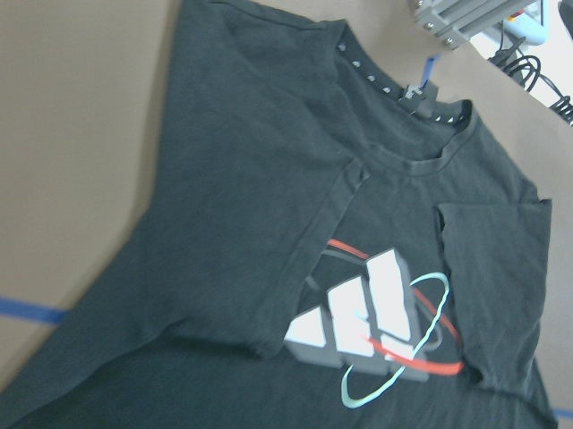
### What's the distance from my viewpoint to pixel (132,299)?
10.4 inches

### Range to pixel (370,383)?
14.1 inches

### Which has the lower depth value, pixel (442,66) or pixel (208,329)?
pixel (208,329)

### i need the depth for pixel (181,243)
11.3 inches

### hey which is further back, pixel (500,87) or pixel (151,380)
pixel (500,87)

